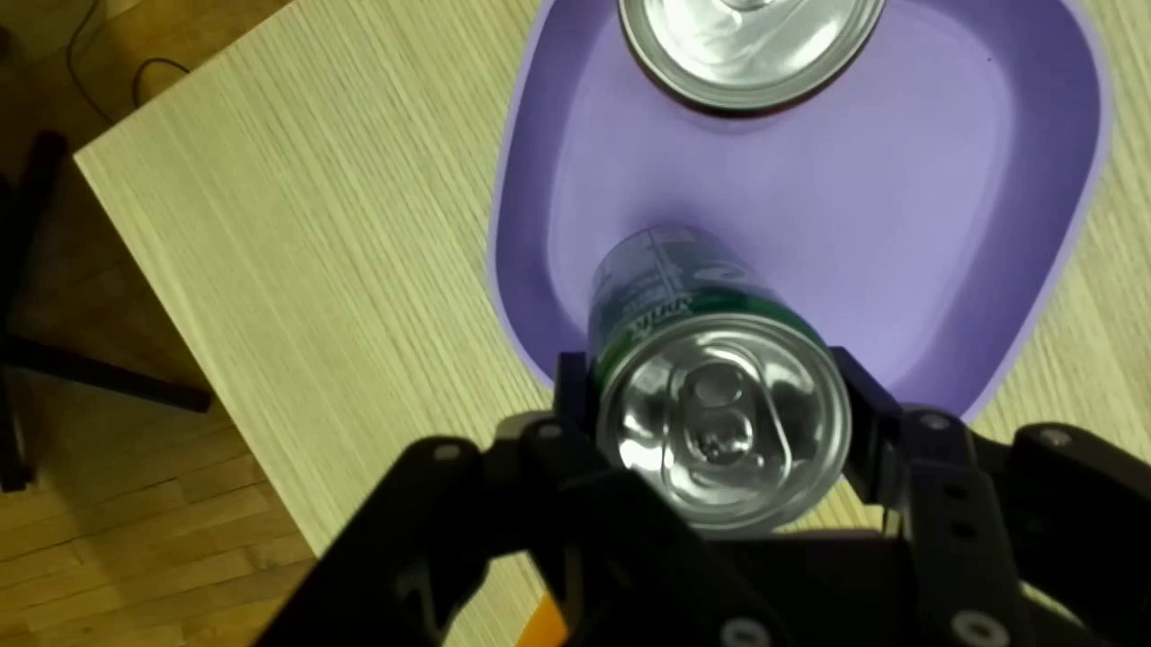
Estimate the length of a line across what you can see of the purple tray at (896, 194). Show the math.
Real size ≈ 19.3 cm
Edges: (500, 162), (1083, 215)
Size in the image = √((1083 - 500)² + (215 - 162)²) = 585 px
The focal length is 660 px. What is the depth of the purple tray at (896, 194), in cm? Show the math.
Distance = focal length × real size / size in the image = 660 × 19.3 / 585 = 21.8 cm
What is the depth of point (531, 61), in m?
0.226
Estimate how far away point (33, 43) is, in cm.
106.5
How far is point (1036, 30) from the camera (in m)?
0.199
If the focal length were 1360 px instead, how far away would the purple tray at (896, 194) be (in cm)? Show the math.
Distance = focal length × real size / size in the image = 1360 × 19.3 / 585 = 44.9 cm
